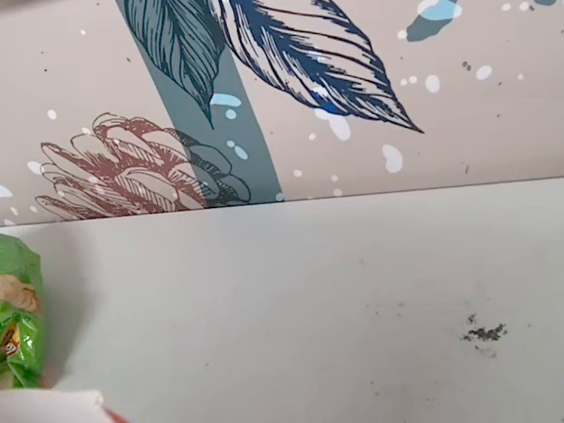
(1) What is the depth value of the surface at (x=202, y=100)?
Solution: 20.9 inches.
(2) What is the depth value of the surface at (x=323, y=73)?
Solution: 19.2 inches.
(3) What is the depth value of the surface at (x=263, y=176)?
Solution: 22.6 inches.
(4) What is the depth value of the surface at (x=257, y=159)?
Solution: 22.1 inches.
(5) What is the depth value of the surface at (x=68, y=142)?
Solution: 23.5 inches.
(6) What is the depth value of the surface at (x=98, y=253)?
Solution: 23.7 inches.
